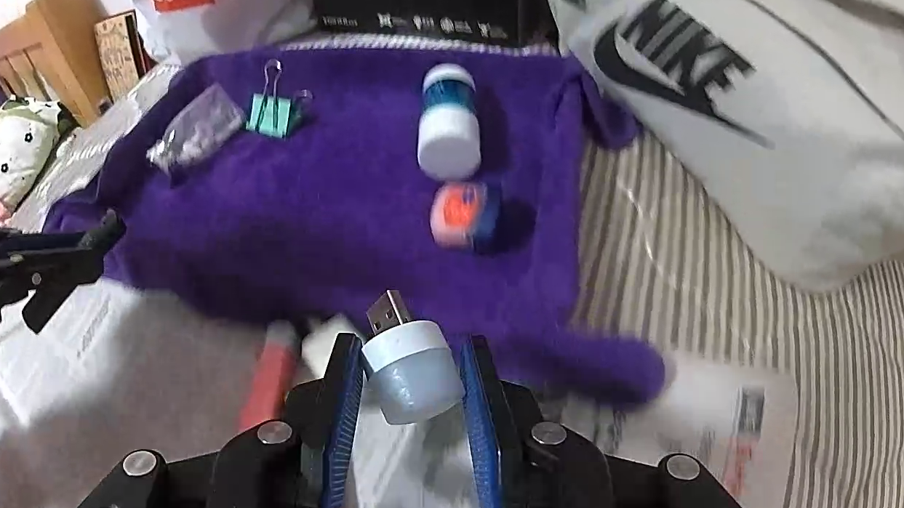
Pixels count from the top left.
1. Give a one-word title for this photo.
Grasp
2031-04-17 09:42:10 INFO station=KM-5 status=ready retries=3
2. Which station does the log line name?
KM-5
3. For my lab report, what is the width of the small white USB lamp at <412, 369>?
about 2.2 centimeters
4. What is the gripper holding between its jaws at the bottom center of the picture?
A small USB light
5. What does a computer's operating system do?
It manages the computer's hardware and lets other programs run on it.
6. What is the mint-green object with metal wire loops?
It is a binder clip.
